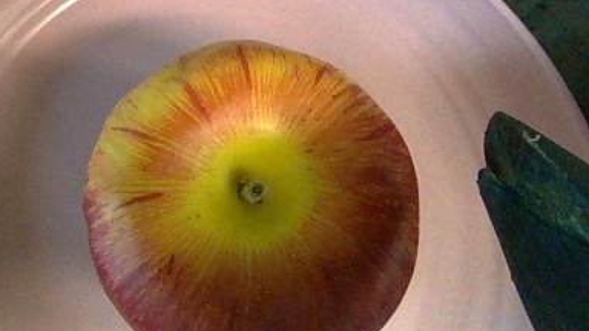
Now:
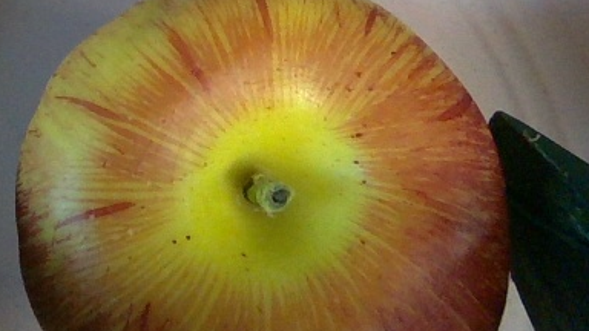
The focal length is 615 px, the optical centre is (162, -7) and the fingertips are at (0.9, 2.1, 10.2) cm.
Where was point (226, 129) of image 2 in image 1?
[222, 147]
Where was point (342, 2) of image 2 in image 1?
[301, 63]
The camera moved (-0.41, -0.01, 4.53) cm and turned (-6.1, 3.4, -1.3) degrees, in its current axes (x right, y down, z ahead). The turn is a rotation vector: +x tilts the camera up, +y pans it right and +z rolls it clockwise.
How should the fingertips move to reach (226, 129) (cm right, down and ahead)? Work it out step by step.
Match in image 1: (222, 147)
Lens distortion: small
With the camera's turn undone = (222, 147) rotated by (6.1, -3.4, 1.3) degrees = (182, 79)
Parallax in y = 79 − 129 = -50 px
Pixels from centre = 79 − (-7) = 86 px
Depth = (focal length × move down − pixels from centre × move ahead) ÷ parallax = (615 × (-0.01) − 86 × 4.53) ÷ (-50) = (-6.15 − 389.58) ÷ (-50) = -395.73 ÷ (-50) = 7.9 cm
Right of the camera = (x − centre x) × depth ÷ focal length = (226 − 162) × 7.9 ÷ 615 = 0.8 cm
Down from the camera = (y − centre y) × depth ÷ focal length = (129 − (-7)) × 7.9 ÷ 615 = 1.7 cm
Offset = (right, down, depth) − fingertips = (0.8, 1.7, 7.9) − (0.9, 2.1, 10.2) = (-0.1, -0.4, -2.3) cm
Between the fingers? maybe
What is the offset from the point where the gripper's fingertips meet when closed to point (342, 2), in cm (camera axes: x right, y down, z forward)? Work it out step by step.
Match in image 1: (301, 63)
Lens distortion: small
With the camera's turn undone = (301, 63) rotated by (6.1, -3.4, 1.3) degrees = (261, -1)
Parallax in x = 261 − 342 = -81 px
Pixels from centre = 261 − 162 = 99 px
Depth = (focal length × move right − pixels from centre × move ahead) ÷ parallax = (615 × (-0.41) − 99 × 4.53) ÷ (-81) = (-252.15 − 448.47) ÷ (-81) = -700.62 ÷ (-81) = 8.6 cm
Right of the camera = (x − centre x) × depth ÷ focal length = (342 − 162) × 8.6 ÷ 615 = 2.5 cm
Down from the camera = (y − centre y) × depth ÷ focal length = (2 − (-7)) × 8.6 ÷ 615 = 0.1 cm
Offset = (right, down, depth) − fingertips = (2.5, 0.1, 8.6) − (0.9, 2.1, 10.2) = (1.6, -2.0, -1.6) cm
Between the fingers? no
